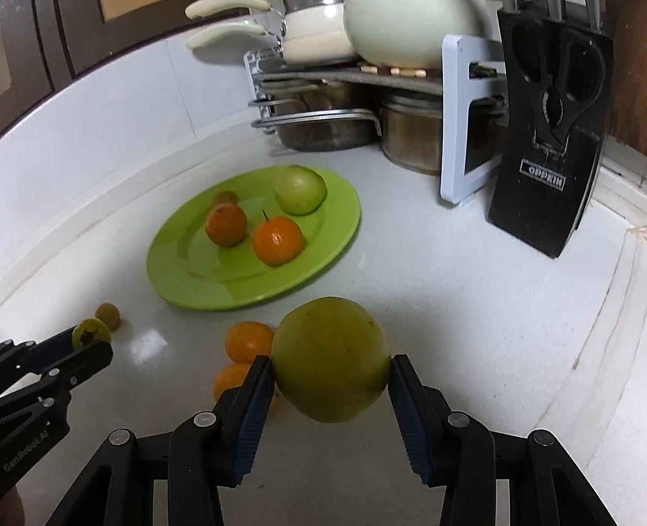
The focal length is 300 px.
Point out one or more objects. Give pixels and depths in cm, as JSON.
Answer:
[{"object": "large yellow-green fruit", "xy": [329, 358], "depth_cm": 10.1}]

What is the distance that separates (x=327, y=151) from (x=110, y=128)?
0.369 meters

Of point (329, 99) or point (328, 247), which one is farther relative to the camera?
point (329, 99)

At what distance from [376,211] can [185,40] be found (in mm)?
437

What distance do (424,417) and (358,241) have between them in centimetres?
20.3

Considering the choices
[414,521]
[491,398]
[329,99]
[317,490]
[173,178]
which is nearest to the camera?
[414,521]

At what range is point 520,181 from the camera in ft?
0.696

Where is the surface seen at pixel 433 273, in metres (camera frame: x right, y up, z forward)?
(0.086, -0.007, 0.227)

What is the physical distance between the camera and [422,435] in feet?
0.235

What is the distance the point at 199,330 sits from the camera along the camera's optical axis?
0.723 feet

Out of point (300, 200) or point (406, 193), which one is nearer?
point (300, 200)

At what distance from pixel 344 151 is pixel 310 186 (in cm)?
17.6

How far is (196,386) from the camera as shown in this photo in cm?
18.4

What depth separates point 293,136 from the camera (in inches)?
16.83

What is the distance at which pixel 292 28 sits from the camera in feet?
1.073

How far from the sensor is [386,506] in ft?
0.377

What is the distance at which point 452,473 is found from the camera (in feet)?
0.193

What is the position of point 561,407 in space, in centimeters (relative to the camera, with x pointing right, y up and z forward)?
(14.9, -8.7, 12.8)
